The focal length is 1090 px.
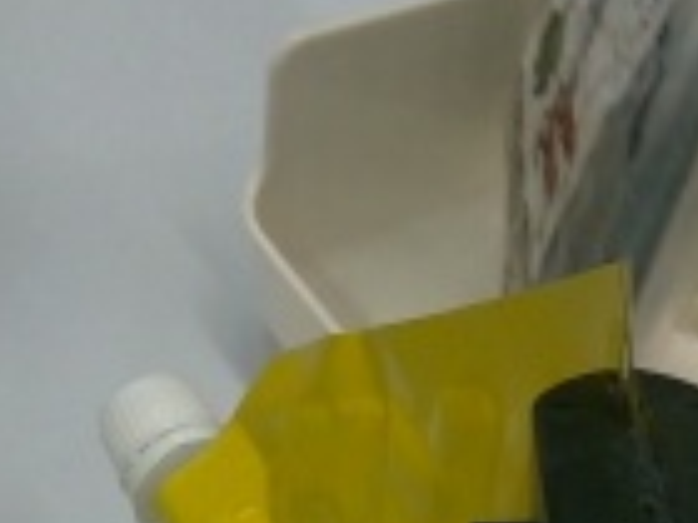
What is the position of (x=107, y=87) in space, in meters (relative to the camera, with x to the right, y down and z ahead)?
(-0.087, -0.063, 0.434)

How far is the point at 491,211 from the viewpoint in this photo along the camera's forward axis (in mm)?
392

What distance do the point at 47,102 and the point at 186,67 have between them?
0.054m

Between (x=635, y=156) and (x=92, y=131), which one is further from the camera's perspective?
(x=92, y=131)

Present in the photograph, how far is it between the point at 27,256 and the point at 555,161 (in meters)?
0.187

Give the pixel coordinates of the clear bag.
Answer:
(695, 22)

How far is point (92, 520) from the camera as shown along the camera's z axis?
301 mm

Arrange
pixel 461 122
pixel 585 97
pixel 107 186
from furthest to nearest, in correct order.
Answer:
pixel 107 186, pixel 461 122, pixel 585 97

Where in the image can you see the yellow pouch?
(396,520)

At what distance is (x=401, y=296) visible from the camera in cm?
36.4

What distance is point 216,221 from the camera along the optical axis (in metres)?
0.386

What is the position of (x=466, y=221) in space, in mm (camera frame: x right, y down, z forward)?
(42, -14, 388)

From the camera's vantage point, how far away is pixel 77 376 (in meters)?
0.336

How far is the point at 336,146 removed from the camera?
33.8 centimetres

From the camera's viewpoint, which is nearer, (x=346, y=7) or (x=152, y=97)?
(x=152, y=97)

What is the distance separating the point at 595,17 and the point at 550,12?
0.175ft

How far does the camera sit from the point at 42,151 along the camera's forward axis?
0.405 meters

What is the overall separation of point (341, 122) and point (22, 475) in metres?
0.135

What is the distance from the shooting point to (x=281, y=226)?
0.341 m
